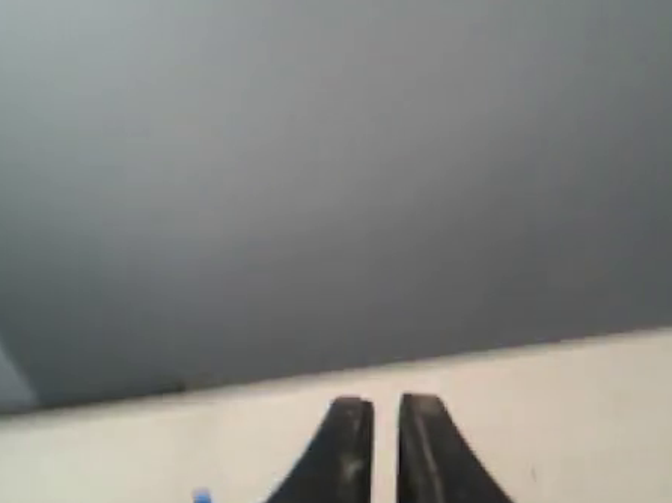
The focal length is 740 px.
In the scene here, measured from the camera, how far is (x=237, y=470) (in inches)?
28.05

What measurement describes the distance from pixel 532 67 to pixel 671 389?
44.2cm

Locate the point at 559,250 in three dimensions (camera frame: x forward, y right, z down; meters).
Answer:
(1.000, 0.307, -0.001)

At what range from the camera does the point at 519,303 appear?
3.453ft

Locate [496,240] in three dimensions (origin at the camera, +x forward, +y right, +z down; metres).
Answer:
(1.011, 0.221, -0.016)

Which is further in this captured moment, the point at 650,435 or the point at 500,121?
the point at 500,121

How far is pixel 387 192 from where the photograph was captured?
3.317 ft

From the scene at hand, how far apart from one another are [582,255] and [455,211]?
7.21 inches

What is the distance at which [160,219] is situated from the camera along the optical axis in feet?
3.62

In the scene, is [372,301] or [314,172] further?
[372,301]

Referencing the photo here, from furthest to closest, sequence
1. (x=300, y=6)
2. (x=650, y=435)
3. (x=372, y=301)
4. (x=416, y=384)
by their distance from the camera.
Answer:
(x=372, y=301) > (x=300, y=6) > (x=416, y=384) > (x=650, y=435)

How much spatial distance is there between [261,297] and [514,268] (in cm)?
38.4

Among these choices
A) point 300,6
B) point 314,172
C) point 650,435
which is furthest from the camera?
point 314,172

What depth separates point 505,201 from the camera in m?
0.98

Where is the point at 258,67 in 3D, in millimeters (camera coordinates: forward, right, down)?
(959, -98, -236)

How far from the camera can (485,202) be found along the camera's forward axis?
98.8 cm

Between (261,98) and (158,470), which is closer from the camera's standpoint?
(158,470)

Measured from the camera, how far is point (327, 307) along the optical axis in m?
1.13

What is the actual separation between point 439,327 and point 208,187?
39.2cm

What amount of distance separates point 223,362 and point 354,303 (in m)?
0.26

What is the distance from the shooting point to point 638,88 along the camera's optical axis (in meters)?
0.88

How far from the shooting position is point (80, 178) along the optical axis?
1094mm

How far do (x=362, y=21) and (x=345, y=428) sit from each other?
2.827ft
